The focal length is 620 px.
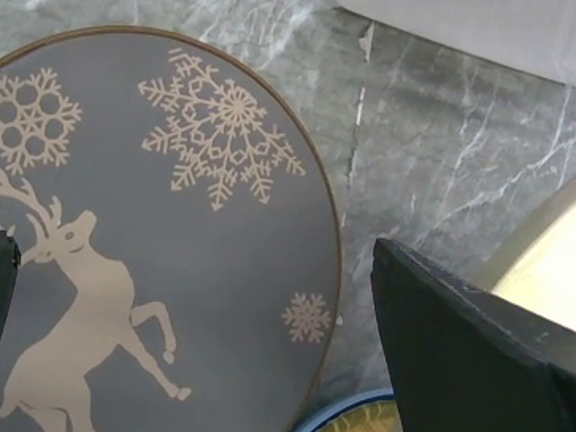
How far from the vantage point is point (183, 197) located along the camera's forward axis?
0.28m

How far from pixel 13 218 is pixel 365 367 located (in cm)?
22.1

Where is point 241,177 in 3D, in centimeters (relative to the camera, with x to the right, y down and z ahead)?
(-2.3, -1.9, 30.1)

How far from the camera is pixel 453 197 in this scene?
0.42 meters

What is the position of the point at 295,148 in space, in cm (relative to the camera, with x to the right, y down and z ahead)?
(0.3, -3.4, 31.1)

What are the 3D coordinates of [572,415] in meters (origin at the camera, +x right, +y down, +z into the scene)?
(0.030, 0.021, 0.071)

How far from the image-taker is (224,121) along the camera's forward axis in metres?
0.29

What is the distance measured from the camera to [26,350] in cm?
24.3

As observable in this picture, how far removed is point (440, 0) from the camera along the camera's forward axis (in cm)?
29.0

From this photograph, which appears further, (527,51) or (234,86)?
(527,51)

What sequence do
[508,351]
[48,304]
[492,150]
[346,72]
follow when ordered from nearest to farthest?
[508,351] < [48,304] < [346,72] < [492,150]

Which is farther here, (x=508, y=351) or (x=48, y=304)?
(x=48, y=304)

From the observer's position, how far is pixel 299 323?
1.048 ft

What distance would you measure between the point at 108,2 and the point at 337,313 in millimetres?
189

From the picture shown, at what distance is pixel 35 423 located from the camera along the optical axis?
0.801ft

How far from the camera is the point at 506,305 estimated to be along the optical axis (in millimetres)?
106

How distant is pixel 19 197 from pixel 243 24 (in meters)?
0.15

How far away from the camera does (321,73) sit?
1.137 feet

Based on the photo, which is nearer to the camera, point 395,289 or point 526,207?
point 395,289

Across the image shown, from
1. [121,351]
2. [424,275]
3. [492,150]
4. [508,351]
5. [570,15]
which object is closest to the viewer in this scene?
[508,351]

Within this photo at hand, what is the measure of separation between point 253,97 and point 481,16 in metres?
0.12

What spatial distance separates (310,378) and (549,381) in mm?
250

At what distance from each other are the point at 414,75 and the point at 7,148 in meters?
0.26
